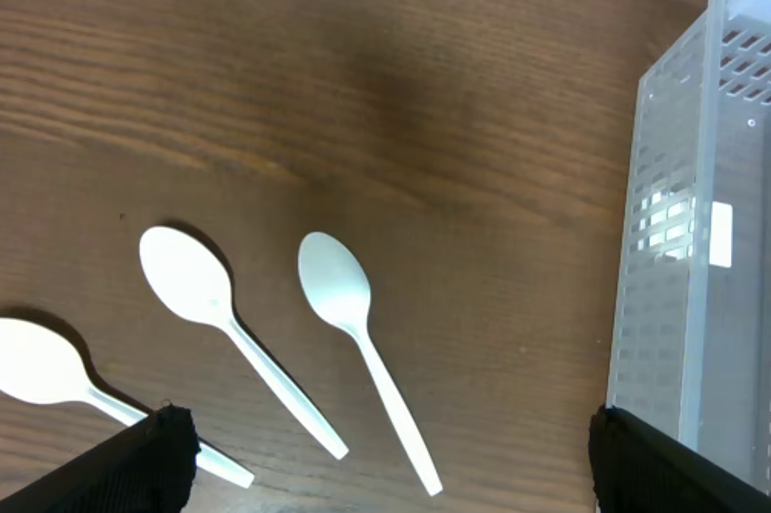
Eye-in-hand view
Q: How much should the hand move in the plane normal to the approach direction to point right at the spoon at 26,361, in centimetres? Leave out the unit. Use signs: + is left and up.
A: +19.5, -9.7
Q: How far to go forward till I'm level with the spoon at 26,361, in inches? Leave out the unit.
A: 5.7
